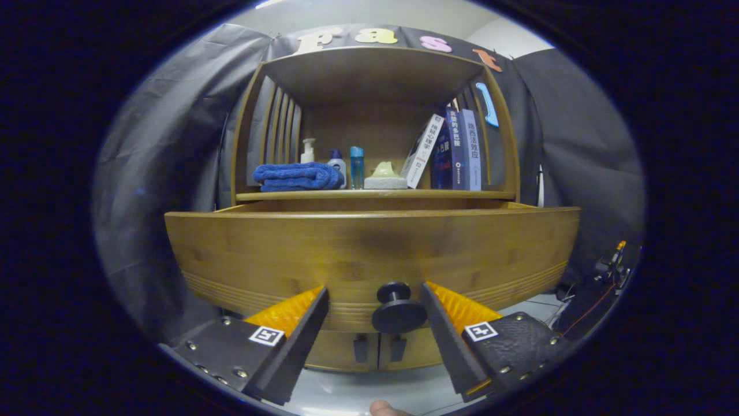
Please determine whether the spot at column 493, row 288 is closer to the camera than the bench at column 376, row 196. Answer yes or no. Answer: Yes
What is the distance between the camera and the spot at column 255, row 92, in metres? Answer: 0.263 metres
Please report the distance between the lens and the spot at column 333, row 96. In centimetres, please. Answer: 51.2 centimetres
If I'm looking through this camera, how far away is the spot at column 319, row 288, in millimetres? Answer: 138 millimetres
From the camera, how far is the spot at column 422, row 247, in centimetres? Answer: 13.8 centimetres
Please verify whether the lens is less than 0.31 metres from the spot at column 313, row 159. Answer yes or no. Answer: No
